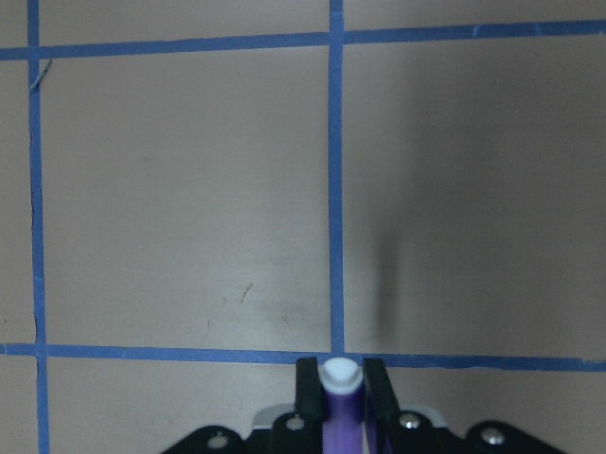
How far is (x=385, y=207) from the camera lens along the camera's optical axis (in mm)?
327

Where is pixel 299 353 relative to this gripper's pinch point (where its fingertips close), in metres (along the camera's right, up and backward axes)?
(-0.017, -0.038, -0.178)

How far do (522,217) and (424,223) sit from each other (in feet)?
0.227

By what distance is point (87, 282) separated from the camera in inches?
13.91

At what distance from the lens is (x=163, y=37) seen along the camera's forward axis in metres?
0.338

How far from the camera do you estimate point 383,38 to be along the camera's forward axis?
0.322 meters

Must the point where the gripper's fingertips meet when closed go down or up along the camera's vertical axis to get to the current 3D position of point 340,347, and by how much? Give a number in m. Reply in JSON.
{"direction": "down", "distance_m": 0.033}

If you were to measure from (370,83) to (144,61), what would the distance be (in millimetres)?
175

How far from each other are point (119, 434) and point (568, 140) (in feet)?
1.349

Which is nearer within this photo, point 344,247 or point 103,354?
point 344,247

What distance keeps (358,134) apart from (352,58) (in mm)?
56

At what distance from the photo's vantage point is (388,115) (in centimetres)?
32.4

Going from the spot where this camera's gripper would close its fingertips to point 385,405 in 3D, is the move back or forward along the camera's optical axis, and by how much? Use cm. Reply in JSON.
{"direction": "back", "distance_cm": 3.9}

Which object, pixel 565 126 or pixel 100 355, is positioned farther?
pixel 100 355

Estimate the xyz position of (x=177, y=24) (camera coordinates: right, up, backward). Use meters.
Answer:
(-0.098, 0.157, -0.337)

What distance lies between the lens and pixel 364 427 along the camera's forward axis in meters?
0.112

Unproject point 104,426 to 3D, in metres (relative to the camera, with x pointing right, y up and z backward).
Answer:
(-0.164, -0.161, -0.357)

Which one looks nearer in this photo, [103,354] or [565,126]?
[565,126]

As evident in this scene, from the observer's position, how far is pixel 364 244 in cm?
33.0

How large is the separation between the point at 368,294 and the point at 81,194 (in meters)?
0.240

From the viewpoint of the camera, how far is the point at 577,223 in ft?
1.030

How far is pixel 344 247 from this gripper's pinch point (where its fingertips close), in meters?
0.177

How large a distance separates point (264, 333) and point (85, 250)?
15.9 centimetres

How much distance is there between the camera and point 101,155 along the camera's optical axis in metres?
0.347

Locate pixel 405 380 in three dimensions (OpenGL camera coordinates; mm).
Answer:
(75, -115, -331)
